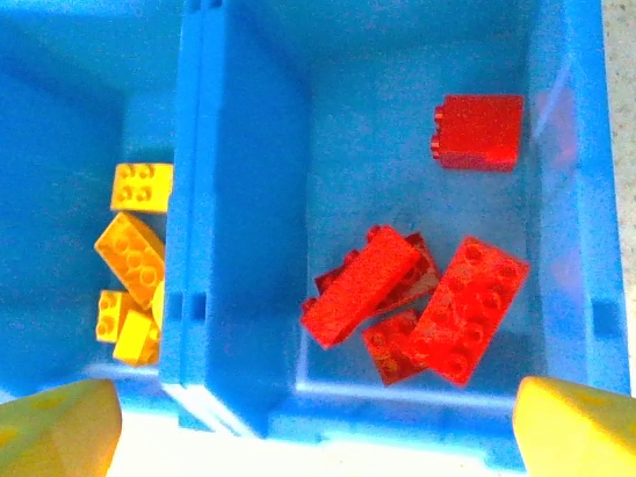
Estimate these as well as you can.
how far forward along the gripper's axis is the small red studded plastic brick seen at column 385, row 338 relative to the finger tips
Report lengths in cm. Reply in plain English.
Projected onto the approach axis, the distance from the fingertips to the small red studded plastic brick seen at column 385, row 338 comes to 12.1 centimeters.
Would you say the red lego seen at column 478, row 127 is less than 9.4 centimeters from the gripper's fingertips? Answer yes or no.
No
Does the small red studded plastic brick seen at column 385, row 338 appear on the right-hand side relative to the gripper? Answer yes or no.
Yes
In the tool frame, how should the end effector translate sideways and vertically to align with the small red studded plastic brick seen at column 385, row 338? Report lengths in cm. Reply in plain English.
The alignment correction needed for the small red studded plastic brick seen at column 385, row 338 in gripper coordinates is 3.8 centimeters right and 8.2 centimeters down.
